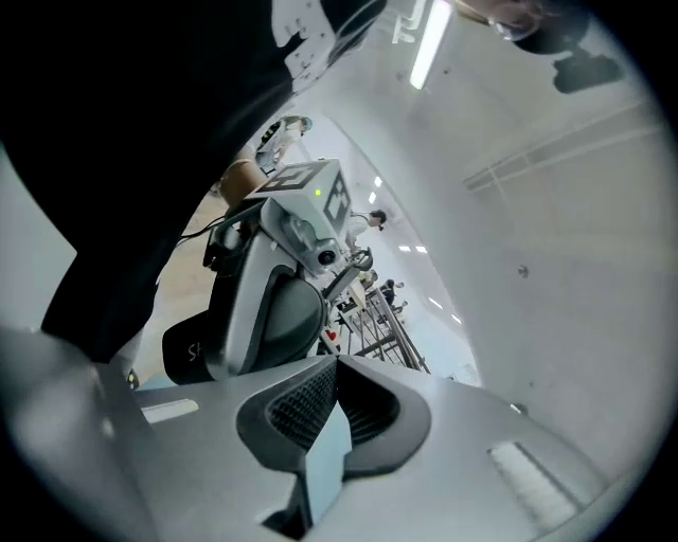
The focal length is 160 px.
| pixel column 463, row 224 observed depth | 2.489 metres |
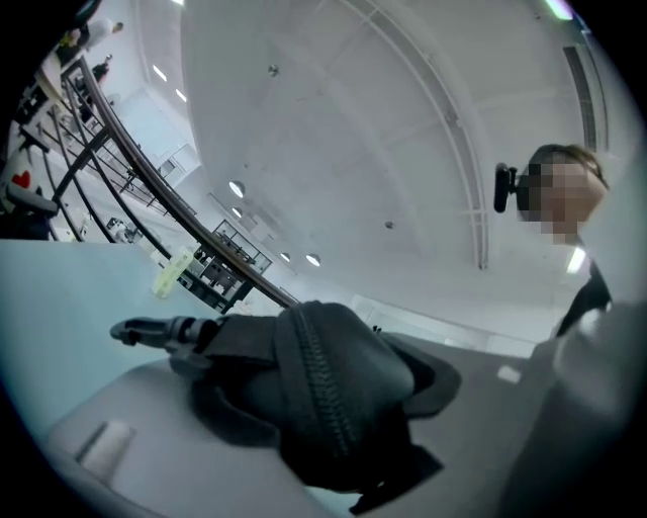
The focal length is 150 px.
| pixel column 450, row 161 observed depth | 1.687 metres |
